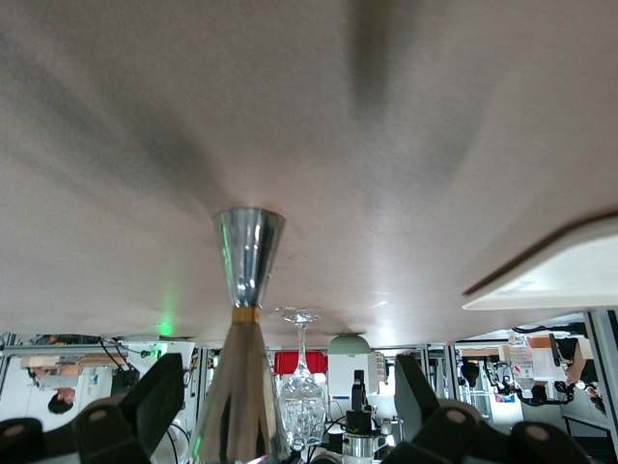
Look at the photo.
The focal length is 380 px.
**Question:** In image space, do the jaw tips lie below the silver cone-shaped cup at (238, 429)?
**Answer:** no

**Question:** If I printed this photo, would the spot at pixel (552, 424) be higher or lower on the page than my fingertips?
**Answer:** lower

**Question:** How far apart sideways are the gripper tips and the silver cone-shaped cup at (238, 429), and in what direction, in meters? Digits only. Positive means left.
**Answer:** 0.021

